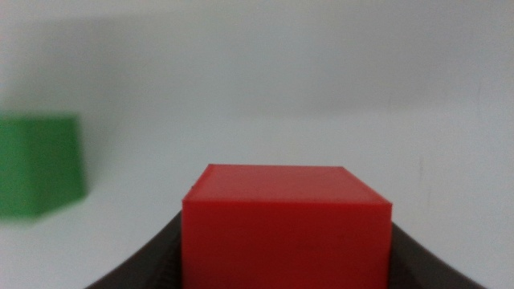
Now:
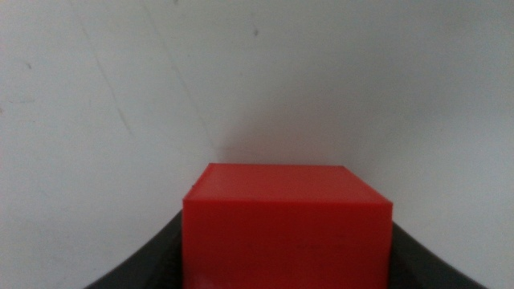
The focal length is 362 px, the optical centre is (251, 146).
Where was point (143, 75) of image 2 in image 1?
out of view
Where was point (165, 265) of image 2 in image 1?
on the gripper
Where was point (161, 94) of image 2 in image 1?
out of view
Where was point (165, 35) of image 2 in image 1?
out of view
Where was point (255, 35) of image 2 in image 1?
out of view
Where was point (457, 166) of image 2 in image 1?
out of view
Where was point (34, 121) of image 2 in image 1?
out of view
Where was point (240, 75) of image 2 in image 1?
out of view
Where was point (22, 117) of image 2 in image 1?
out of view
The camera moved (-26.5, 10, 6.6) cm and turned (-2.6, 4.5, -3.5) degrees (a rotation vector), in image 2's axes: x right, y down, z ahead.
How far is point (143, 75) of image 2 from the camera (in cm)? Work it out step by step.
Same point in image 1: out of view, so can't triangulate
Depth by eye ≈ 13.2 cm
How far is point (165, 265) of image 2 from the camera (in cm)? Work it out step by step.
Same point in image 1: it moves with the camera, so can't triangulate
Depth by eye ≈ 8.5 cm
